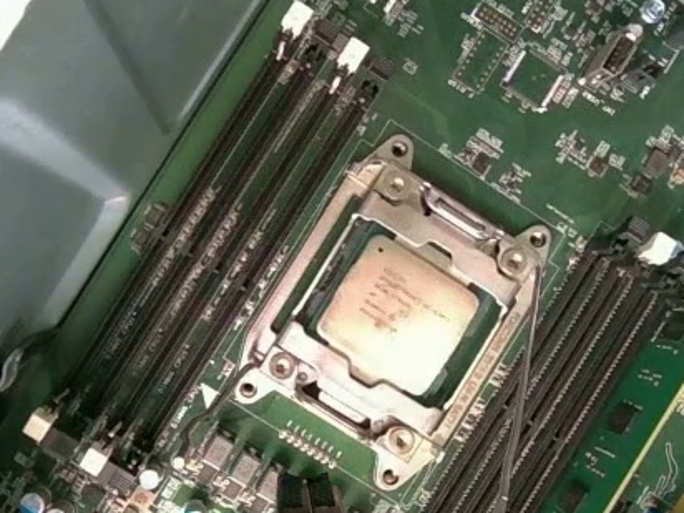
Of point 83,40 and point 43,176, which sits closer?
point 83,40

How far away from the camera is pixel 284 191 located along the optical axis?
22.0 centimetres

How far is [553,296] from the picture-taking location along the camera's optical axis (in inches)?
9.17

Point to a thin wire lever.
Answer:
(512, 447)

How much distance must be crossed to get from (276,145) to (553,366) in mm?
119

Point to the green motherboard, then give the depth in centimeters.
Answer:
(576,123), 23.6 centimeters

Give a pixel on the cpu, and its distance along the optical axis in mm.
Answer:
[397,298], 216 mm

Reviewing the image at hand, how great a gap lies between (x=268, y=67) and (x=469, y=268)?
0.093m

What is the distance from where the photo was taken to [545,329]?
0.743 ft

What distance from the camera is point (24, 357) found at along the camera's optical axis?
198mm

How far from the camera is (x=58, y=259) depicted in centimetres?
18.5

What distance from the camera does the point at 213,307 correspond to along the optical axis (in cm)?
21.6

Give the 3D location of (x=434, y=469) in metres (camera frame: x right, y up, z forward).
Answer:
(0.031, -0.073, 0.225)

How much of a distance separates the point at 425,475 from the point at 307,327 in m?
0.066

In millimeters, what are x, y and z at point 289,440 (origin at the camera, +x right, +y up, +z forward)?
(-18, -62, 218)

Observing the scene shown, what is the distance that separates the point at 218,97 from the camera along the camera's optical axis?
0.721 ft

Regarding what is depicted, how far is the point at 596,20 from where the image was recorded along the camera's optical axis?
0.238 metres

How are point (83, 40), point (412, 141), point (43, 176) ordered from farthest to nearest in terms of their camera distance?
point (412, 141)
point (43, 176)
point (83, 40)

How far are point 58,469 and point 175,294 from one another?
0.070m

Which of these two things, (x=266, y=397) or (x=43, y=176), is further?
(x=266, y=397)
